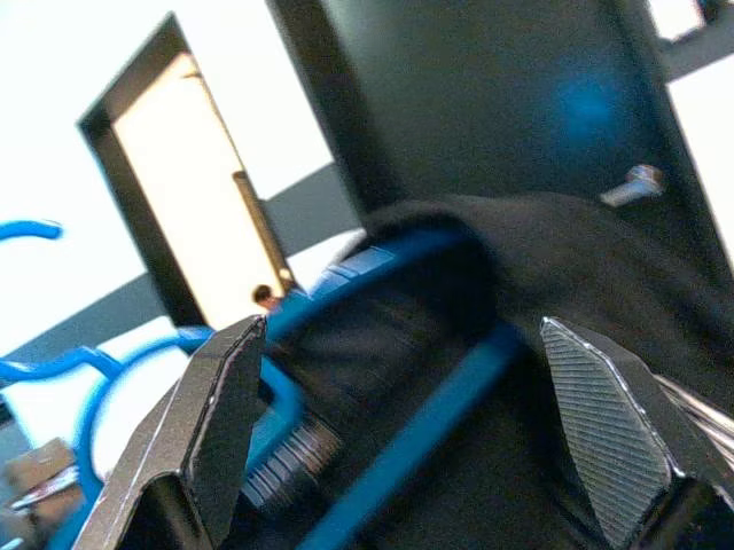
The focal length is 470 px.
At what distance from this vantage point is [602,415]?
8.6 cm

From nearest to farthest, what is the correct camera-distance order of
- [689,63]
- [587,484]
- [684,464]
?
[684,464], [587,484], [689,63]

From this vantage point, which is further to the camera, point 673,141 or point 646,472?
point 673,141

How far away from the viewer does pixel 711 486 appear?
0.065 metres

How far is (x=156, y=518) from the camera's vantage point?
0.068m

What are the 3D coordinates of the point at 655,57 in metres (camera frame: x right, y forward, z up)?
(0.554, 0.891, 0.402)

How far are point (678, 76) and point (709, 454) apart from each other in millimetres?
1033

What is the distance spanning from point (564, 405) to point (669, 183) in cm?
100.8

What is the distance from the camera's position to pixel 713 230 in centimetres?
89.2

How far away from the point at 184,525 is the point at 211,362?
0.027 metres

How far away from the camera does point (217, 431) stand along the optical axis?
0.256 feet

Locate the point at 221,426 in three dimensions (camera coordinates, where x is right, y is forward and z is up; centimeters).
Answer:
(-2.5, 8.0, -2.7)

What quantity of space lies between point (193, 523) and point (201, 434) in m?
0.013

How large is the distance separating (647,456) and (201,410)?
71mm

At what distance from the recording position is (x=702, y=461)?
0.067 meters

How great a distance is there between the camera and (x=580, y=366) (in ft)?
0.309

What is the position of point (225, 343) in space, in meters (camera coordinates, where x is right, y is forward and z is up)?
(-0.028, 0.093, -0.015)

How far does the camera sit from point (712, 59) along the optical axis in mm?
843

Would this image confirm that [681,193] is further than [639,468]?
Yes

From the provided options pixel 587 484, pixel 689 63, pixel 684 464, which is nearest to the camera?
pixel 684 464

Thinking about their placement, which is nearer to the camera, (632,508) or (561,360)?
(632,508)

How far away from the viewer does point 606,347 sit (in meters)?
0.088
